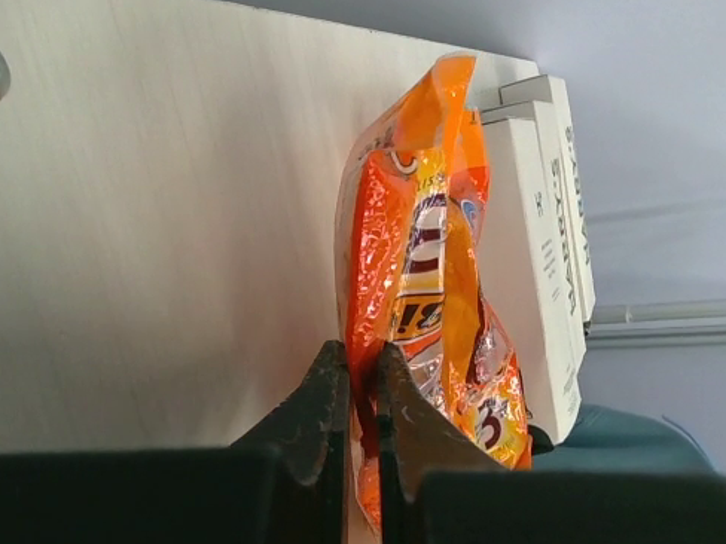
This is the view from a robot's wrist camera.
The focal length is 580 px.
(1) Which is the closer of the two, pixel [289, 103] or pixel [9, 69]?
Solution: Pixel [9, 69]
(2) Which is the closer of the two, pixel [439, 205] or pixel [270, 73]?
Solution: Pixel [439, 205]
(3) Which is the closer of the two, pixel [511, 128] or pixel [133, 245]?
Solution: Pixel [133, 245]
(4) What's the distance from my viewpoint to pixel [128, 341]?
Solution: 118mm
